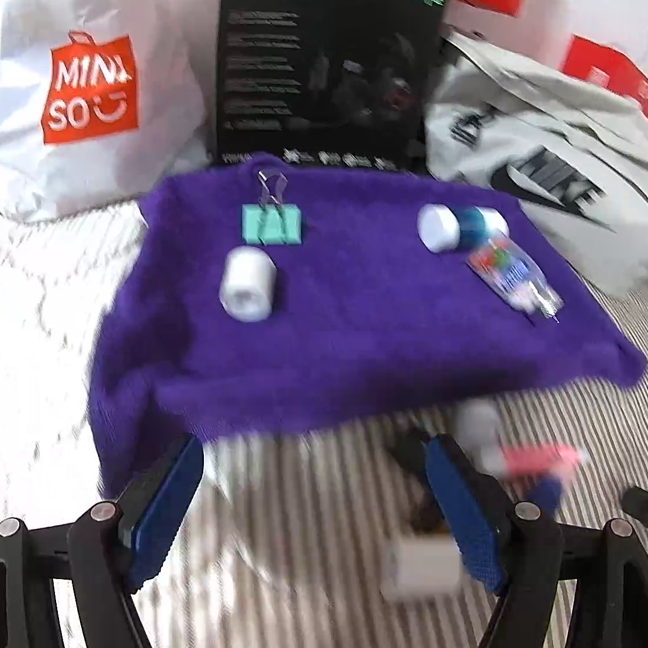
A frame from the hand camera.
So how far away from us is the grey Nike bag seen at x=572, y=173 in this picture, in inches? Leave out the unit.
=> 10.2
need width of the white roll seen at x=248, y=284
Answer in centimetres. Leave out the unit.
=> 3.2
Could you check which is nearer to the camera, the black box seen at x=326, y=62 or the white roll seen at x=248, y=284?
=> white roll
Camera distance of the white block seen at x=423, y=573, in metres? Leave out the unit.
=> 0.120
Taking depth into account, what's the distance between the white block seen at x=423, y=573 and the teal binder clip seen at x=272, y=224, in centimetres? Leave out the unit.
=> 23.9
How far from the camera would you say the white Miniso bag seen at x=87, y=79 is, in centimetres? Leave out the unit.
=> 16.8
